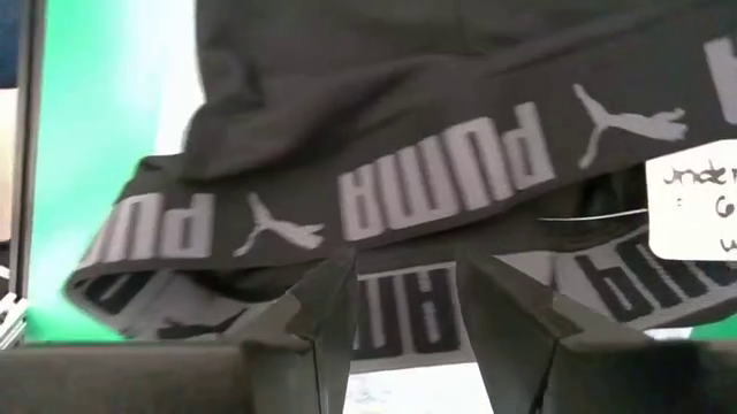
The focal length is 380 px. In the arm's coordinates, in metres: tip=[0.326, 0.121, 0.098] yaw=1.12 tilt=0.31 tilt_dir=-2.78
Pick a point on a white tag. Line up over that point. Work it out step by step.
White tag: pixel (676, 239)
Going straight down, the gripper lands at: (411, 251)
Gap right in the image: about 0.082 m
Gap up in the image: about 0.008 m
Image right, in the arm's axes = (cos(yaw), sin(yaw)) = (cos(1.12), sin(1.12)) = (0.436, 0.900)
Image up, in the arm's axes = (-sin(yaw), cos(yaw)) = (-0.900, 0.436)
Move = gap right * image right + gap up * image up = 0.082 * (0.436, 0.900) + 0.008 * (-0.900, 0.436) = (0.029, 0.077) m
Target = tip + move = (0.326, 0.121) + (0.029, 0.077) = (0.355, 0.198) m
Distance to move = sqrt(0.029^2 + 0.077^2) = 0.082 m
Lined up before the move (within 0.02 m)? 0.082 >= 0.02, so no
